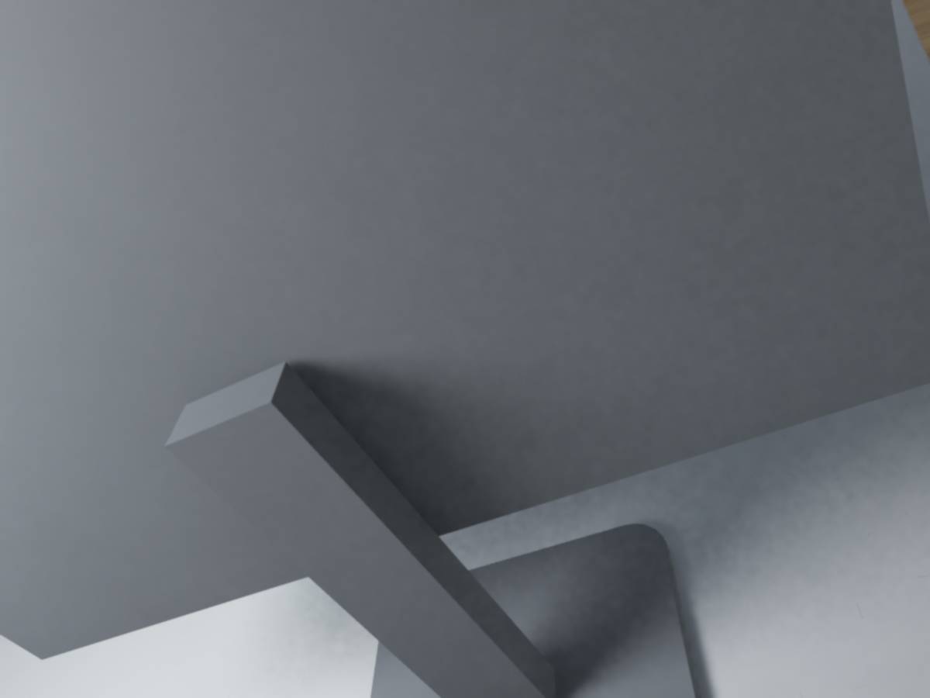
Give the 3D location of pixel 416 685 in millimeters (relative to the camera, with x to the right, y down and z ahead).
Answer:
(-32, 224, 481)

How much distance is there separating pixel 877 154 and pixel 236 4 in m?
0.21

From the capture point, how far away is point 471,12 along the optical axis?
215 mm

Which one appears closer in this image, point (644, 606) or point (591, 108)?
point (591, 108)

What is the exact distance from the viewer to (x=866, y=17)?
0.694 feet

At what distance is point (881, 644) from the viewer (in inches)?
14.68

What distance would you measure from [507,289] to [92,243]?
0.16 metres

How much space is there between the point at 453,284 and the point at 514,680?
0.25 meters

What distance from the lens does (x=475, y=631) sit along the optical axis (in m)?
0.37

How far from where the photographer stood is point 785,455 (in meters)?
0.48

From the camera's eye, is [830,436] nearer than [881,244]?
No

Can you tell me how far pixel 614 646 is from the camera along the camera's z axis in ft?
1.42

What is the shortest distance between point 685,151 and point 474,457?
0.16 metres

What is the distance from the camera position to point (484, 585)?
0.51 metres

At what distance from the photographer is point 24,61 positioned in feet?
0.75

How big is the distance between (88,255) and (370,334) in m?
0.11

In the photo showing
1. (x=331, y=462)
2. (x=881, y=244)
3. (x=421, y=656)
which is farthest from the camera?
(x=421, y=656)

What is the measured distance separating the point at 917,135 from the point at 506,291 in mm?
576

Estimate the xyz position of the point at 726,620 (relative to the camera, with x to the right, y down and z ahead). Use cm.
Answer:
(15.3, 15.8, 42.2)

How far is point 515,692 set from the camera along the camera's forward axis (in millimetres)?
412

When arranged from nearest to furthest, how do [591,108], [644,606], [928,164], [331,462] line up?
[591,108], [331,462], [644,606], [928,164]

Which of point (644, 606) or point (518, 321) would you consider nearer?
point (518, 321)

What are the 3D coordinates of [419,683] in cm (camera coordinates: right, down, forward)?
(-3.0, 22.3, 48.1)
